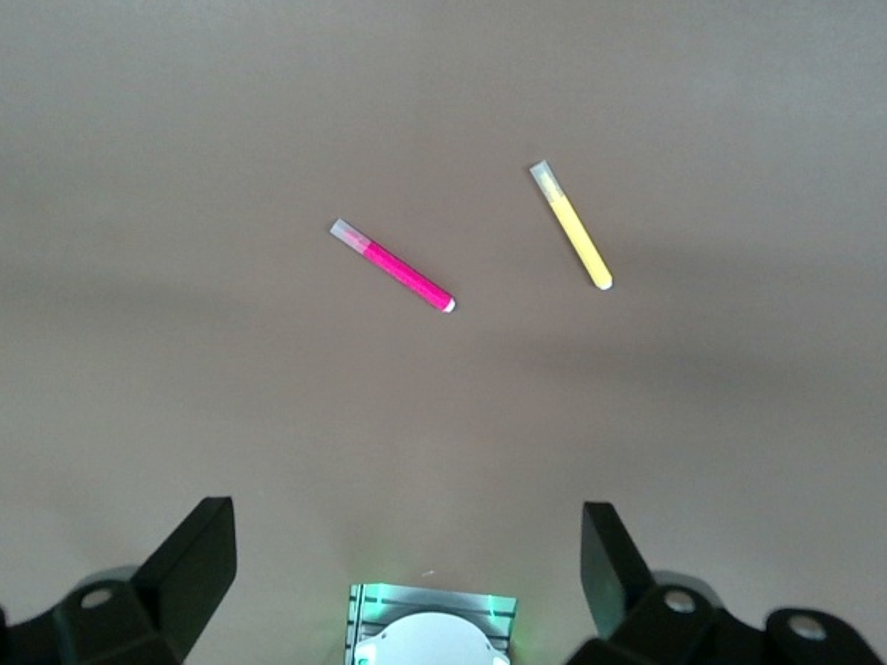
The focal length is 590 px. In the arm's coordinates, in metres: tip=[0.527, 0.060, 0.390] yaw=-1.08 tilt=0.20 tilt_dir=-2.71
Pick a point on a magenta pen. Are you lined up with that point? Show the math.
Magenta pen: at (345, 231)
Going straight down, the gripper lands at: (440, 230)
Error right in the image ≈ -0.086 m
Error up in the image ≈ 0.001 m
Image right, in the arm's axes = (cos(yaw), sin(yaw)) = (cos(-1.08), sin(-1.08)) = (0.471, -0.882)
Image up, in the arm's axes = (-sin(yaw), cos(yaw)) = (0.882, 0.471)
Move = error right · image right + error up · image up = -0.086 · (0.471, -0.882) + 0.001 · (0.882, 0.471) = (-0.040, 0.076) m
Goal = tip + move = (0.527, 0.060) + (-0.040, 0.076) = (0.487, 0.136) m
Distance to move = √((-0.040)² + 0.076²) = 0.086 m
Lined up (within 0.02 m)? 0.086 ≥ 0.02, so no
